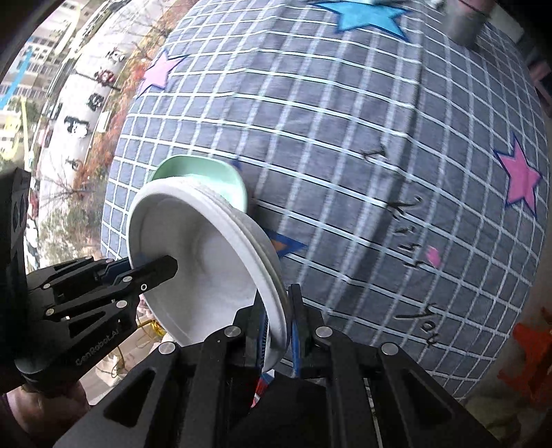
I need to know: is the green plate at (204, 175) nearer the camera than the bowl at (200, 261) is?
Nope.
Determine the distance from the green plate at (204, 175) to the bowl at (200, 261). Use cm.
approx 10 centimetres
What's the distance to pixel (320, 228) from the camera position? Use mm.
Depth: 210 millimetres.
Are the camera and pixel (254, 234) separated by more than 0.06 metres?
Yep.
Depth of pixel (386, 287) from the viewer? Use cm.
Approximately 19 centimetres.
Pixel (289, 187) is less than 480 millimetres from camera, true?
Yep.
